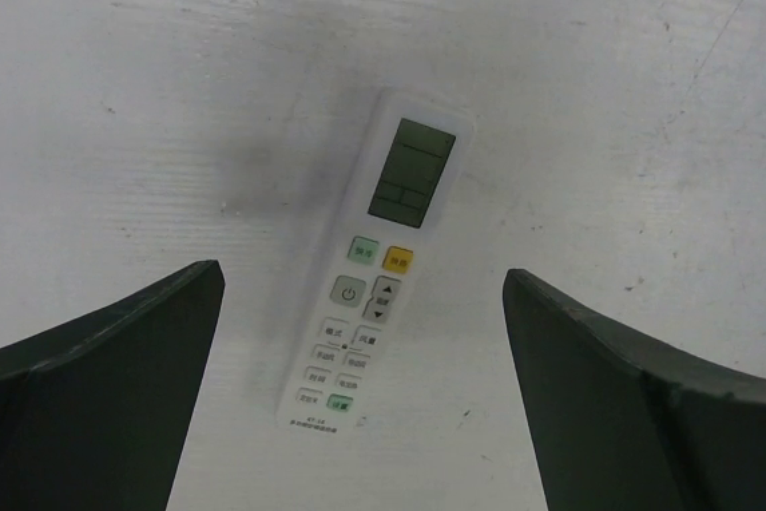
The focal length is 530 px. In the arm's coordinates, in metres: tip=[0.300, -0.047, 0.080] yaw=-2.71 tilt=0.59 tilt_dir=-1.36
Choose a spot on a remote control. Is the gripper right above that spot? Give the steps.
Remote control: at (374, 266)
Going straight down, the gripper lands at: (347, 223)
Offset right in the picture: about 0.010 m
Offset up in the picture: about -0.018 m
Picture right, in the arm's axes = (cos(yaw), sin(yaw)) = (cos(-2.71), sin(-2.71)) = (-0.908, -0.418)
Picture up, in the arm's axes = (-sin(yaw), cos(yaw)) = (0.418, -0.908)
Move = offset right * picture right + offset up * picture up = 0.010 * (-0.908, -0.418) + (-0.018) * (0.418, -0.908) = (-0.017, 0.012) m
Target = tip + move = (0.300, -0.047) + (-0.017, 0.012) = (0.283, -0.035) m
Length of the move = sqrt((-0.017)^2 + 0.012^2) = 0.021 m
Lined up (within 0.02 m)? 0.021 >= 0.02, so no
